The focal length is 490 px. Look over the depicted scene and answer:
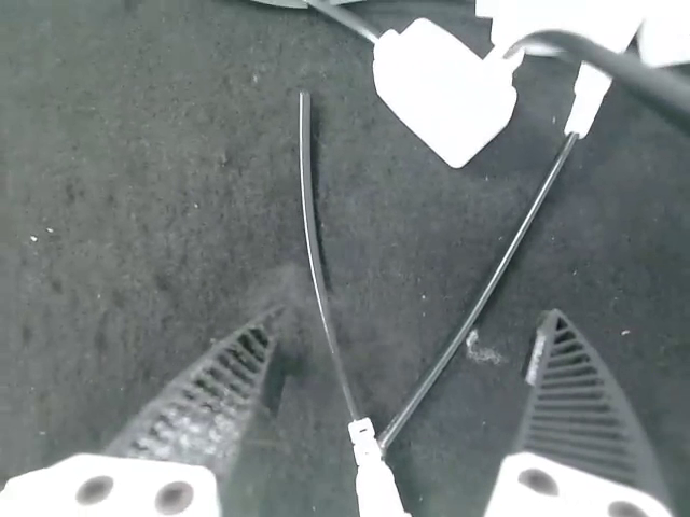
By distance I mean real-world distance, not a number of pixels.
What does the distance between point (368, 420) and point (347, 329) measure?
0.033m

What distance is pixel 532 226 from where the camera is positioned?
0.583ft

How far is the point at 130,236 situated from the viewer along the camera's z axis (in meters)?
0.205

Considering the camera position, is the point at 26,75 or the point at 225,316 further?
the point at 26,75

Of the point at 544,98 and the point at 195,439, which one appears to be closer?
the point at 195,439

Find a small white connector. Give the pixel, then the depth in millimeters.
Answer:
(364, 436), 170 millimeters

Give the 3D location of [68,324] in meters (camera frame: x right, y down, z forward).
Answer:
(-0.112, 0.030, 0.203)

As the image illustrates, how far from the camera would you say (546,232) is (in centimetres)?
17.7

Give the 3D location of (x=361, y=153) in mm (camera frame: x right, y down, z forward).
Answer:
(9, -39, 195)

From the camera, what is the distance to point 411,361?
176 mm

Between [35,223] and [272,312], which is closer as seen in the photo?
[272,312]

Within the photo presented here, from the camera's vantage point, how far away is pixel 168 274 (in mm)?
199

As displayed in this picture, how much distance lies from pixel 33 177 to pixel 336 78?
141 mm

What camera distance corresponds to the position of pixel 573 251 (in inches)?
6.84

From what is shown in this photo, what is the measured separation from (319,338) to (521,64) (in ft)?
0.429

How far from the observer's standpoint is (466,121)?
182 millimetres

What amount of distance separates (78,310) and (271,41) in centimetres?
13.9

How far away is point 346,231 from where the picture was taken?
7.47 inches
